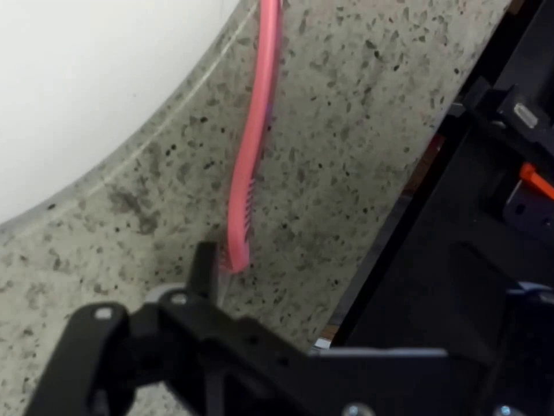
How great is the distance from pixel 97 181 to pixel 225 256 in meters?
0.062

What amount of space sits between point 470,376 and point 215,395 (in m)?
0.056

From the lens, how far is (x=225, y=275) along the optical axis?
0.190 m

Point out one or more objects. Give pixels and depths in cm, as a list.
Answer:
- pink toothbrush (253, 133): 16.5 cm

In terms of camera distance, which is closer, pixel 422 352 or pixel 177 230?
pixel 422 352

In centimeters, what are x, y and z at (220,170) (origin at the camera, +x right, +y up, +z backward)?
(-2.3, 1.6, -17.3)

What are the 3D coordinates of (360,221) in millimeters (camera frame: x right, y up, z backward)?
(38, -6, -199)

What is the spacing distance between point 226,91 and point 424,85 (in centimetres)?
8.4

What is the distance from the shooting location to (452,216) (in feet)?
0.963

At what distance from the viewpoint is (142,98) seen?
17.8 cm

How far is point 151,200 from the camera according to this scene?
0.169m

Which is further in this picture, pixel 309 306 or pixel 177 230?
pixel 309 306

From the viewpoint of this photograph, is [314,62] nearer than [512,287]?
No

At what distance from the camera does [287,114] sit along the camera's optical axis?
0.172 metres

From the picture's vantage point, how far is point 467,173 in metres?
0.285

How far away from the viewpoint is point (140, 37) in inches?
6.95

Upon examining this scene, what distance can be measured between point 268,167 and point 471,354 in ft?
0.855

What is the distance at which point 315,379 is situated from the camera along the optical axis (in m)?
0.079
